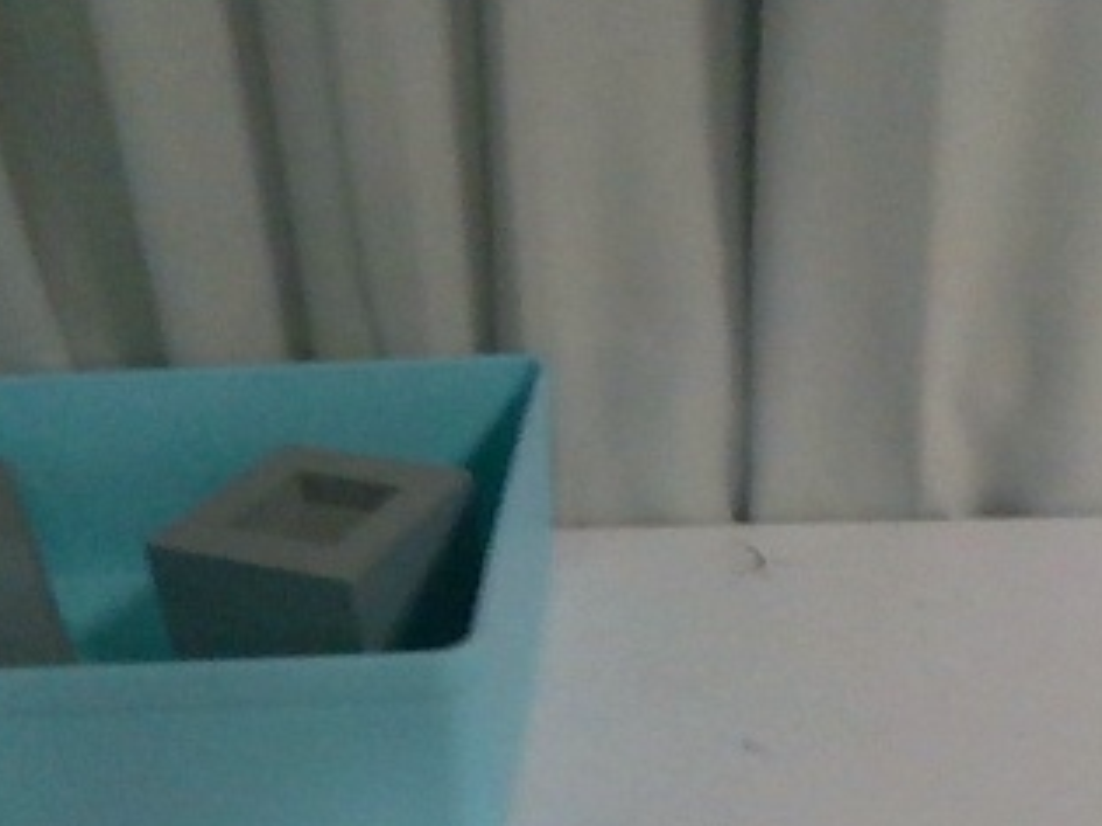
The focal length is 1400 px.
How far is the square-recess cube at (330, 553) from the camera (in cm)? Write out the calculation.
True span ≈ 10.5 cm
Opposite edges: (152, 553), (442, 553)
Span in the image = 442 - 152 = 290 px
Distance = focal length × true span / span in the image = 1400 × 10.5 / 290 = 50.7 cm
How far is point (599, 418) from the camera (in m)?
0.657
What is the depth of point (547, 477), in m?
0.608
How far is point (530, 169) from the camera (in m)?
0.582
